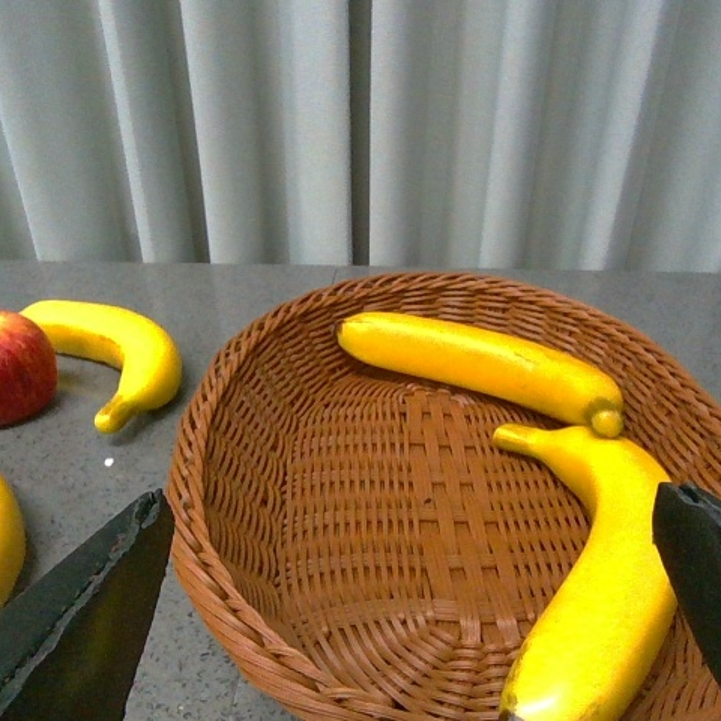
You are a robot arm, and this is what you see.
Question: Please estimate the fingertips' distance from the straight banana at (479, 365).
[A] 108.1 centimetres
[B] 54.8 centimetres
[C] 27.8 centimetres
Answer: C

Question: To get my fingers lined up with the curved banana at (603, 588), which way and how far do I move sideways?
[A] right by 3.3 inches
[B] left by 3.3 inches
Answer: A

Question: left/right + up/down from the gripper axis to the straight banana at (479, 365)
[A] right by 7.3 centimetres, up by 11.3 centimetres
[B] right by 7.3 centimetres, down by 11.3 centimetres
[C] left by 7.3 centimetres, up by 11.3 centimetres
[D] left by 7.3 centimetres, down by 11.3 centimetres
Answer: B

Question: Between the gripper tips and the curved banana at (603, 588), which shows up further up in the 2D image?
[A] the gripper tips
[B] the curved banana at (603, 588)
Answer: A

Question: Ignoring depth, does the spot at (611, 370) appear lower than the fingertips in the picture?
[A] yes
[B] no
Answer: B

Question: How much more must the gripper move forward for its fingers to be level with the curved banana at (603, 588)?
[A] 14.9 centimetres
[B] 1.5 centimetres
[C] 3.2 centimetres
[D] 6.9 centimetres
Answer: D

